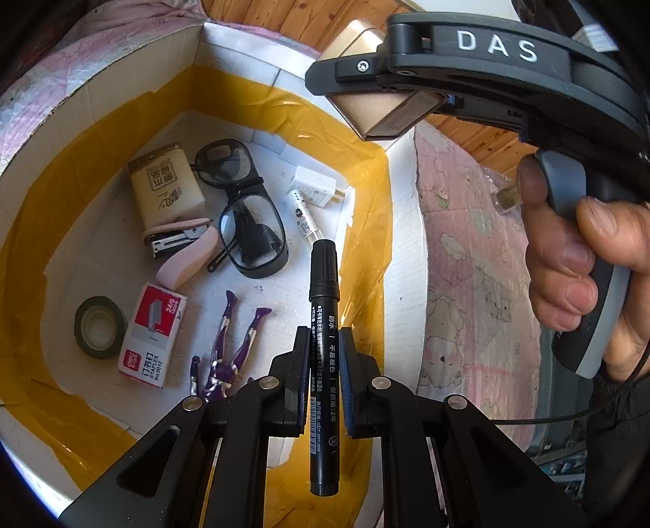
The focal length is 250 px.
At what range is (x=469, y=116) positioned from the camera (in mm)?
109

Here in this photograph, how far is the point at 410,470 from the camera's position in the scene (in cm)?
4.3

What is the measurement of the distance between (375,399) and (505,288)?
0.532 meters

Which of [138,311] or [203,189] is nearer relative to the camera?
[138,311]

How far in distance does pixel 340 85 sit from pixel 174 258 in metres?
0.152

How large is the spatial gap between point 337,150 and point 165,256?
192 millimetres

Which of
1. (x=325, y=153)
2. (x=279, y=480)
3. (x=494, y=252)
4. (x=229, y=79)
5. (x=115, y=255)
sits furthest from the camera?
(x=494, y=252)

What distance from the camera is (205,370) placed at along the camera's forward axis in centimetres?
16.3

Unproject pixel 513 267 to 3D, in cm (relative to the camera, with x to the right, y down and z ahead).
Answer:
(49.3, -0.5, 50.7)

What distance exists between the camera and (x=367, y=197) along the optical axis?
0.232m

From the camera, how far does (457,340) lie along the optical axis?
0.308 meters

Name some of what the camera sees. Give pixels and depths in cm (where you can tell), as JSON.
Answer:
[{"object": "black marker", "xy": [325, 308], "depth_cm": 12.0}, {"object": "cream pack", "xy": [166, 187], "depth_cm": 16.5}, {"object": "pink stapler", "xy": [183, 247], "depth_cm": 17.1}, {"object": "white charger", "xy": [316, 187], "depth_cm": 23.6}, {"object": "small tube", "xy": [306, 215], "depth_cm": 23.4}, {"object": "tape roll", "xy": [100, 327]}]

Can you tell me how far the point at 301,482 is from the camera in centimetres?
12.1

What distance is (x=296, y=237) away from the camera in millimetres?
240

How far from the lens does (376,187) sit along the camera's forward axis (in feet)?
0.725

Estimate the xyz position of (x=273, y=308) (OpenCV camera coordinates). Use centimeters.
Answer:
(-4.1, 3.3, 20.7)

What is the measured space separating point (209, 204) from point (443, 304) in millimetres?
309
